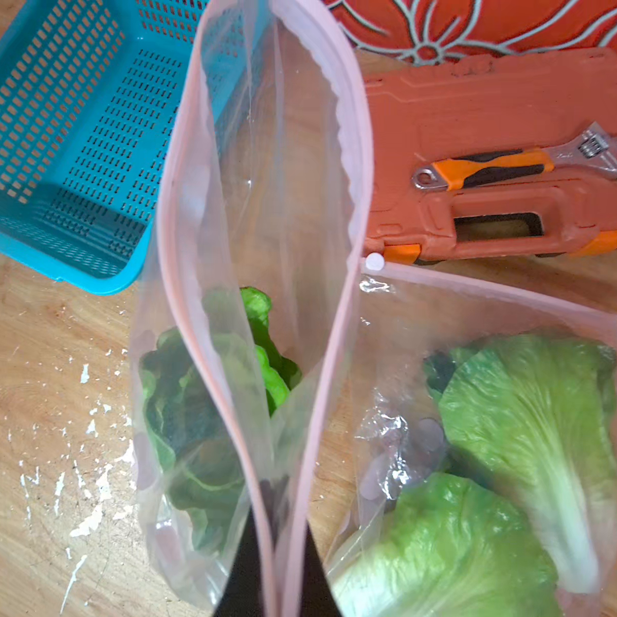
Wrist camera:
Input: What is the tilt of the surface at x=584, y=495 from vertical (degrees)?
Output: 73°
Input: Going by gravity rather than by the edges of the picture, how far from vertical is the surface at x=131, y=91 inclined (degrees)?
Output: 89°
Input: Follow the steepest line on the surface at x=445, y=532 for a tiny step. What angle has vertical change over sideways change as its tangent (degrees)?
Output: 13°
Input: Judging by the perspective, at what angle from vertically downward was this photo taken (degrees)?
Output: 13°
